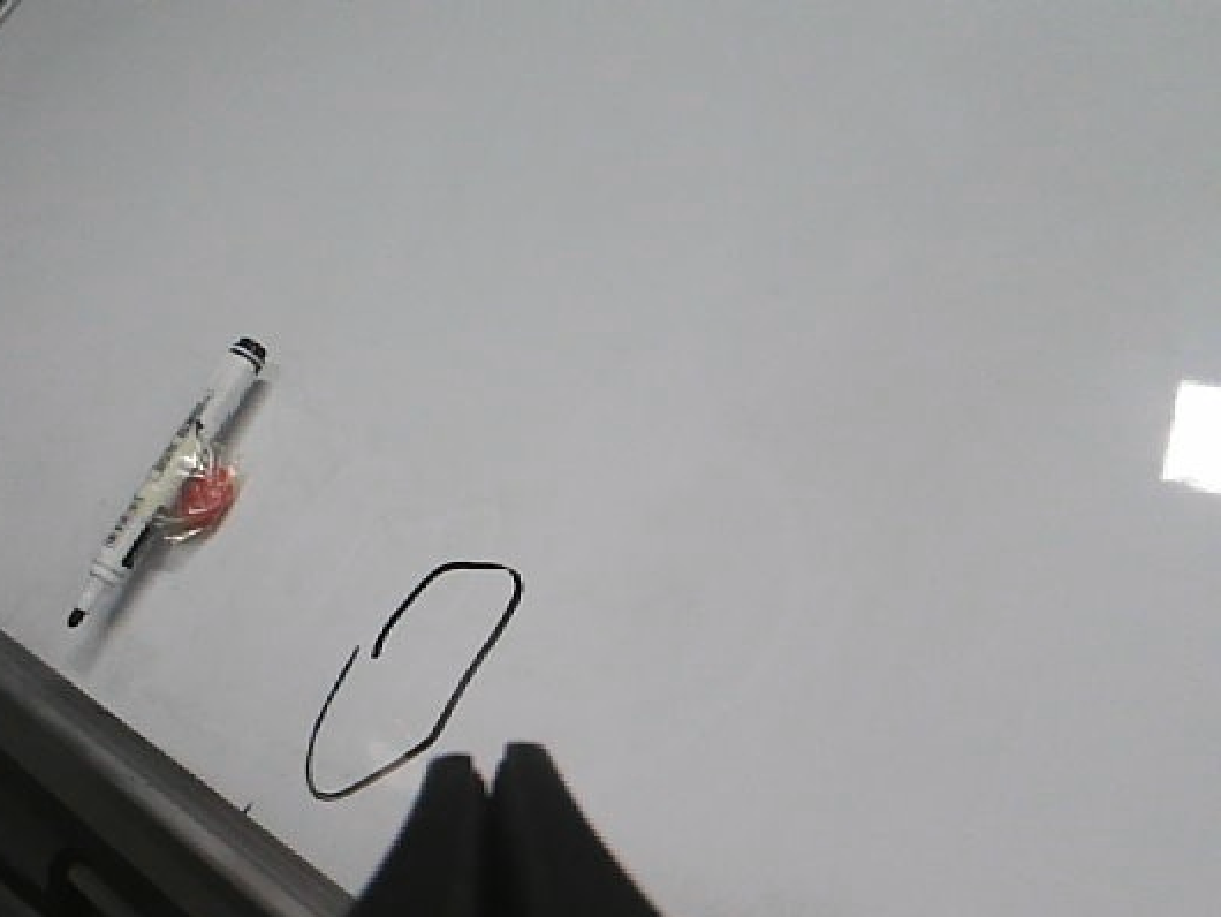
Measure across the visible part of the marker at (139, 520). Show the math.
Real span ≈ 13.7 cm
Edges: (70, 625), (257, 343)
Span in the image = √((257 − 70)² + (625 − 343)²) = 338 px
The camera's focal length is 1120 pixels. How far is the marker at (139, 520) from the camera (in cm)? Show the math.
Depth = focal length × real span / span in the image = 1120 × 13.7 / 338 = 45.4 cm
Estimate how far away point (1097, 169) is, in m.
0.35
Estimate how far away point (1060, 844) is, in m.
0.28
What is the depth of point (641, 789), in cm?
33.1
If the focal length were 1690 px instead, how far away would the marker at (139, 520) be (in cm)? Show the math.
Depth = focal length × real span / span in the image = 1690 × 13.7 / 338 = 68.5 cm
